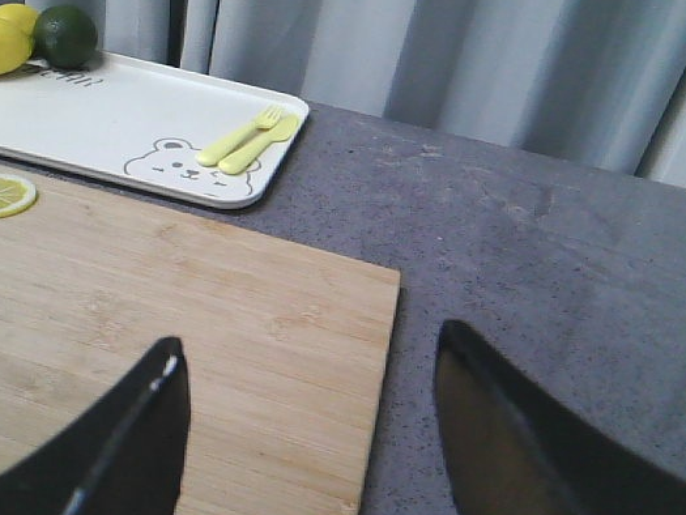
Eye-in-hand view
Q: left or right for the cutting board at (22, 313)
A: Left.
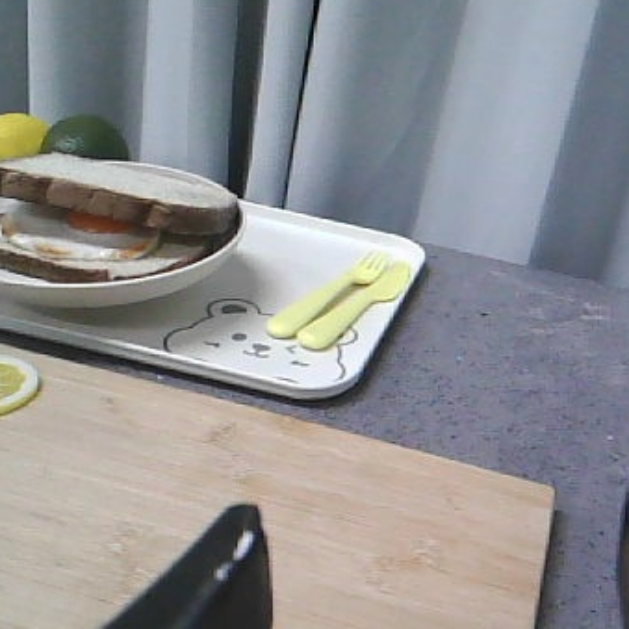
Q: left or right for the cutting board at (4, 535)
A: Left.
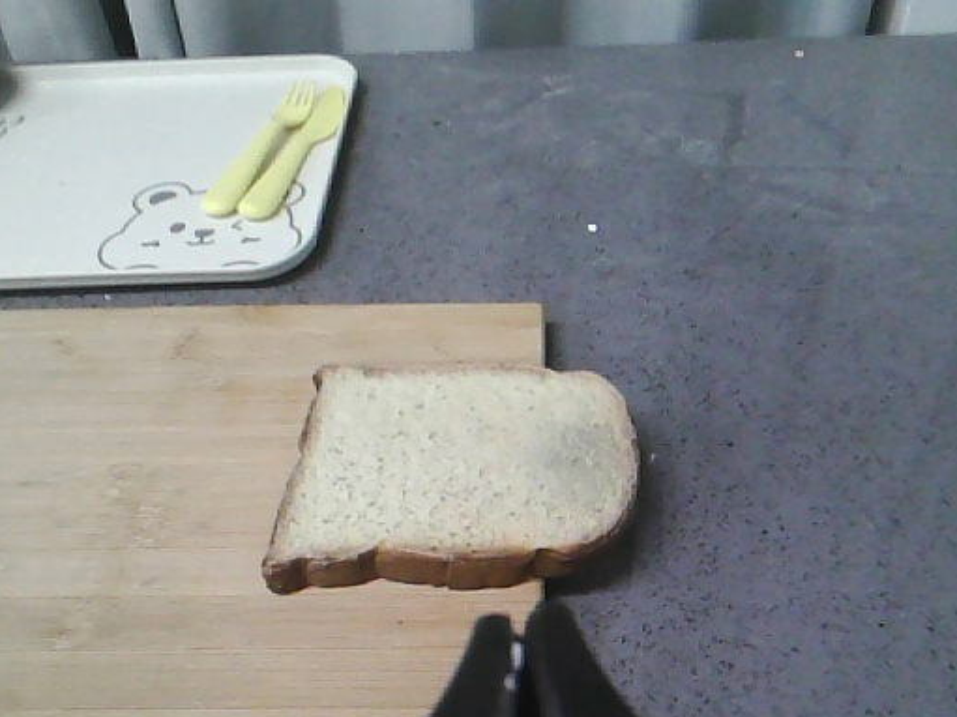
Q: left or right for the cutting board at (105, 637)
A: Left.
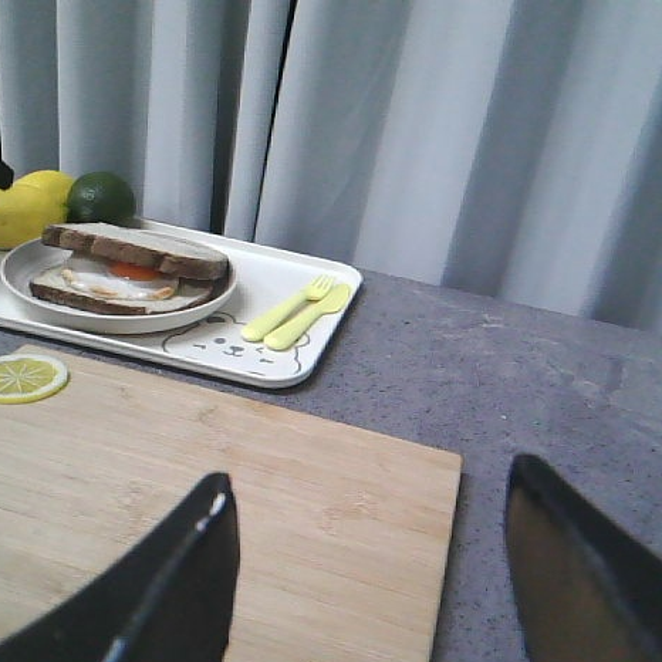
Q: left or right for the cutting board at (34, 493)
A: Left.
